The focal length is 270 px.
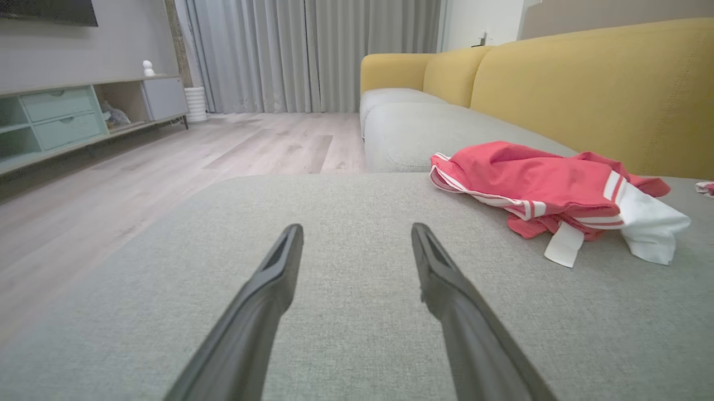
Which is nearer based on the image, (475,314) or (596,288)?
(475,314)

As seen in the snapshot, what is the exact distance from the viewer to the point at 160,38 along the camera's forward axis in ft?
8.601

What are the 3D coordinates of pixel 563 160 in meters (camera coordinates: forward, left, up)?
(0.307, -0.237, 0.061)

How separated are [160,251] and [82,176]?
1.934 meters

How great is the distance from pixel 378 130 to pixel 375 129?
3.08 inches

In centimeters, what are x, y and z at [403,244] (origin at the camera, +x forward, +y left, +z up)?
(28.1, -4.7, -3.3)

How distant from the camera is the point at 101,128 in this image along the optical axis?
5.647ft

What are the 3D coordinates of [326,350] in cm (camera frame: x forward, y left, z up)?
(18.9, 2.2, -9.6)

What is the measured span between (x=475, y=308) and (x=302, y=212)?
0.973 ft

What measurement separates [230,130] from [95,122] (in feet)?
3.489

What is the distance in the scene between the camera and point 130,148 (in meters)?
2.079

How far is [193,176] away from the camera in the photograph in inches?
60.58

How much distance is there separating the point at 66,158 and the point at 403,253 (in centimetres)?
268.9

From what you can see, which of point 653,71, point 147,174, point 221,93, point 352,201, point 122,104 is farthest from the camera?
point 221,93

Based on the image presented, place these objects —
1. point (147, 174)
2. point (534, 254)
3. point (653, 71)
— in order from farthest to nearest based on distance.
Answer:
1. point (147, 174)
2. point (653, 71)
3. point (534, 254)

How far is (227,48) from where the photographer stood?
327.9 cm

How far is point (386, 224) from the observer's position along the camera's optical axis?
31.6 cm

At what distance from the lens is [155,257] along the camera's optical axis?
11.12 inches

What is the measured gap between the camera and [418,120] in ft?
3.319

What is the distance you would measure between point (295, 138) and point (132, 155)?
46.69 inches

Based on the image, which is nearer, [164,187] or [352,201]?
[352,201]

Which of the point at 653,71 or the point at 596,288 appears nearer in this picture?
the point at 596,288

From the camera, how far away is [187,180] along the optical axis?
149.4cm
